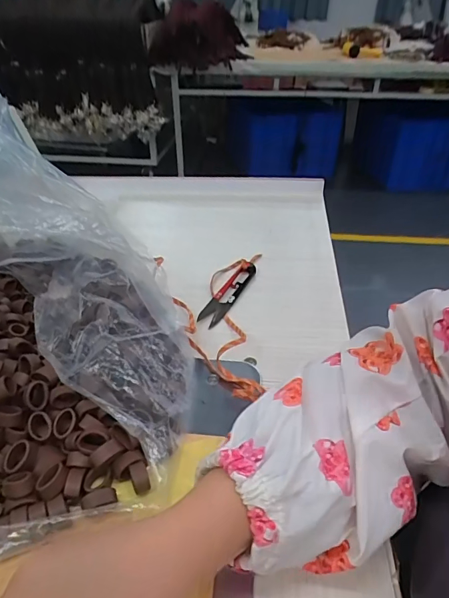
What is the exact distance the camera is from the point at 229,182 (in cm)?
62.8

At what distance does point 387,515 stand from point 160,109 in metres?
2.46

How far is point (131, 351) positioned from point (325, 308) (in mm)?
206

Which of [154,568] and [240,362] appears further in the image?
[240,362]

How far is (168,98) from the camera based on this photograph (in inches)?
92.03

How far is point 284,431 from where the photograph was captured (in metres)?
0.22

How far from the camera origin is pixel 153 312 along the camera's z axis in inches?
14.58

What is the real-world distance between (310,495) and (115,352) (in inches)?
6.59

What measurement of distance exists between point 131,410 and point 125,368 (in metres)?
0.03

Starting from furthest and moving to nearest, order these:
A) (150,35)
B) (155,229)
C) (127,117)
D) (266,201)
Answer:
(127,117)
(150,35)
(266,201)
(155,229)

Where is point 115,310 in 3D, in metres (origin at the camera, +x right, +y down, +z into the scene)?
(-0.086, 0.009, 0.330)

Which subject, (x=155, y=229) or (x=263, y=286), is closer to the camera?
(x=263, y=286)

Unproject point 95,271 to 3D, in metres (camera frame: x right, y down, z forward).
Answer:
(-0.103, -0.022, 0.336)

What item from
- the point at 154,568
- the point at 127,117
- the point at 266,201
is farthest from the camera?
the point at 127,117

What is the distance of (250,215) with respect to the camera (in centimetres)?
59.1

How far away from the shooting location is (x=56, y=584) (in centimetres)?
16.8

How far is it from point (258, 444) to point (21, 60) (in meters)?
2.67

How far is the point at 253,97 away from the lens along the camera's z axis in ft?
8.39

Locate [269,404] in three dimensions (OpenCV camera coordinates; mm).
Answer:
(25, 60, 235)

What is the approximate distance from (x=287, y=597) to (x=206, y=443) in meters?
0.10

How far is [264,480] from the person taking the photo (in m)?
0.20

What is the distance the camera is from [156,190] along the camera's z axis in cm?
62.9

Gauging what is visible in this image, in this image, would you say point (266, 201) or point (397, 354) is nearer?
point (397, 354)
